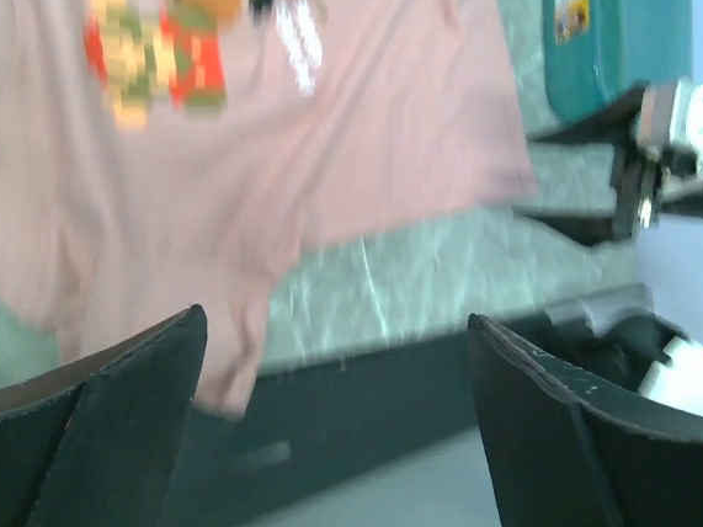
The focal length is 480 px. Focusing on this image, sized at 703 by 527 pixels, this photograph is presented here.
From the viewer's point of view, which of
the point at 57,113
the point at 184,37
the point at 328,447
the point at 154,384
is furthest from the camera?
the point at 328,447

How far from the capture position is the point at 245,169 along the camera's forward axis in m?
0.39

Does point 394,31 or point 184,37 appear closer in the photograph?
point 184,37

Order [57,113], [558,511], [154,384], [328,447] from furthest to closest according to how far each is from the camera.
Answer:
1. [328,447]
2. [57,113]
3. [154,384]
4. [558,511]

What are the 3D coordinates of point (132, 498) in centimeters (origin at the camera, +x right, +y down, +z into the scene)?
(-4.7, 5.0, 10.3)

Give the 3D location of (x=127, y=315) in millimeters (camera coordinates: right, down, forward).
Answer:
(-159, 37, 341)

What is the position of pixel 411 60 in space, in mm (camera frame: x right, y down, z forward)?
(62, -206, 489)

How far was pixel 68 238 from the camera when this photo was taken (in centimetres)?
32.2

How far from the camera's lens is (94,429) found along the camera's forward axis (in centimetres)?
8.7

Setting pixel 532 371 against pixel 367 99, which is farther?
pixel 367 99

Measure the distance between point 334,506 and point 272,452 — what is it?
88 millimetres

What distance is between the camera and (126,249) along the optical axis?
0.34m

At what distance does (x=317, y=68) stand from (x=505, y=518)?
15.65 inches

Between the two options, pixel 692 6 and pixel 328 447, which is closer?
pixel 328 447

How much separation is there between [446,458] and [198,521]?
263 millimetres

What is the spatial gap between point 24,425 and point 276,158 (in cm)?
35.5

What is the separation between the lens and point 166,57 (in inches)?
14.00

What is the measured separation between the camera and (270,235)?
1.322 ft

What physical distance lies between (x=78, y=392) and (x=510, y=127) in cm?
57.6

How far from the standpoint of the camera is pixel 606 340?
500 mm

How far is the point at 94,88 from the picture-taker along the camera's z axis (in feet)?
1.08

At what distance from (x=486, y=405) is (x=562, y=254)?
0.57 meters

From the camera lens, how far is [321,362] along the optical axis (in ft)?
1.41
